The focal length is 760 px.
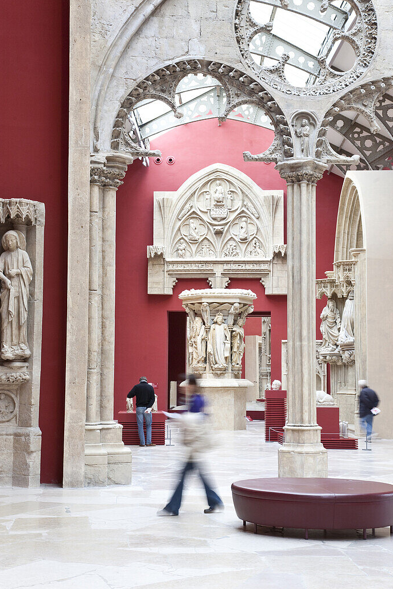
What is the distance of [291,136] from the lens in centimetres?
942

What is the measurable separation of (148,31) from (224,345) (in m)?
8.75

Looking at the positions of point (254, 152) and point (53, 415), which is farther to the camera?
point (254, 152)

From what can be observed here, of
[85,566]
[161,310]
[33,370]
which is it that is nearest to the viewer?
[85,566]

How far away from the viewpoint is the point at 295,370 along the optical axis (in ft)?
29.9

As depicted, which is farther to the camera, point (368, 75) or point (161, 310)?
point (161, 310)

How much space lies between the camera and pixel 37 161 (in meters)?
8.62

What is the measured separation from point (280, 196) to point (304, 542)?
17.0m

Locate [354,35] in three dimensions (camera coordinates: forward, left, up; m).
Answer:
(9.55, -1.98, 3.26)

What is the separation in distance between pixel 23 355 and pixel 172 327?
2252 cm

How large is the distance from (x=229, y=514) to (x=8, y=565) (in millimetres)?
2453

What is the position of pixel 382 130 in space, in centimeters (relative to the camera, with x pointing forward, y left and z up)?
(1616, -395, 348)

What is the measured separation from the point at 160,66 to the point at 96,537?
574 cm

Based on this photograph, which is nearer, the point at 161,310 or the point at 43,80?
the point at 43,80

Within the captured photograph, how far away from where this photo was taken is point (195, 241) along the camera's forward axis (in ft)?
72.1

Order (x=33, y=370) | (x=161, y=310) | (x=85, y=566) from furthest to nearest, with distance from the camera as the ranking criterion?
(x=161, y=310)
(x=33, y=370)
(x=85, y=566)

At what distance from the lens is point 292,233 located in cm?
931

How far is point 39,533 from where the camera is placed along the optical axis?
5.79 meters

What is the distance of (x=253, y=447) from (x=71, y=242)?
647cm

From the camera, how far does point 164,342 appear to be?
71.7 feet

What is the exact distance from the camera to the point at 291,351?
9.15 m

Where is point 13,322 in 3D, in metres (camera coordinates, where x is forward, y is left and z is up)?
(8.16, 1.96, -0.30)

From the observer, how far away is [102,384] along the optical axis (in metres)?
8.84
